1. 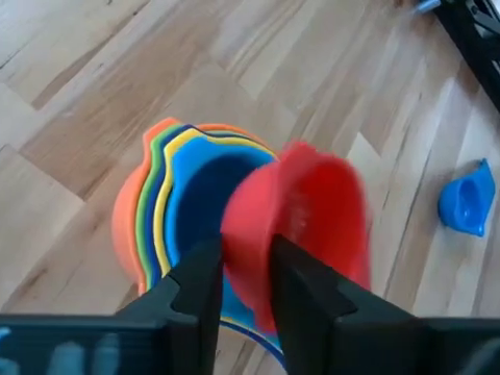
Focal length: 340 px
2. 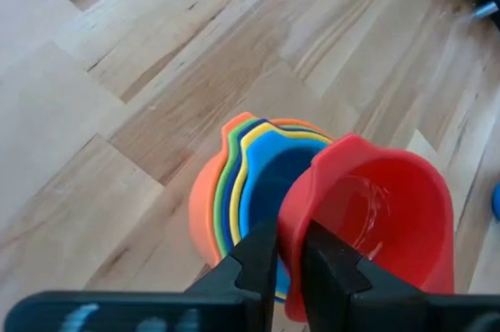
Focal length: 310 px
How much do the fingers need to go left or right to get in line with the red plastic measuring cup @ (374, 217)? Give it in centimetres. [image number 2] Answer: right 3.6
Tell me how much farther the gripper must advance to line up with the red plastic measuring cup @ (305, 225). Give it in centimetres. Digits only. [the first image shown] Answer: 1.7
